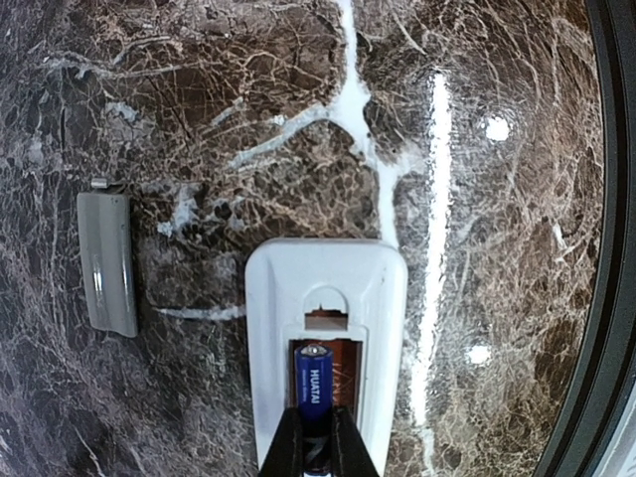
> Guess how far pixel column 343, row 224 is from the lens. Spell it out.
One hundred twelve millimetres
> Guess how far pixel column 530, row 164 is from the lens. Spell it out.
One hundred seven millimetres
> Guess how far pixel column 105, row 331 is from the lens. Spell it out.
One hundred twenty millimetres
> Guess how far pixel column 85, row 235 is from the lens. Spell it out.
One hundred eight millimetres
> Guess how far pixel column 104, row 44 is from the lens. Spell it out.
One hundred five millimetres
> Guess how far pixel column 582, row 334 is from the lens. Spell it out.
One hundred fourteen millimetres
